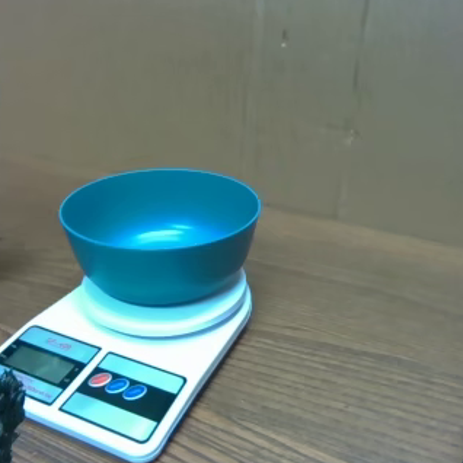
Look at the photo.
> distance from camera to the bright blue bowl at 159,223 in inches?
approximately 18.8 inches
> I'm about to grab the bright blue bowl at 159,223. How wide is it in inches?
approximately 5.3 inches
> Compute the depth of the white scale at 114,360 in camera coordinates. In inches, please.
approximately 13.5 inches
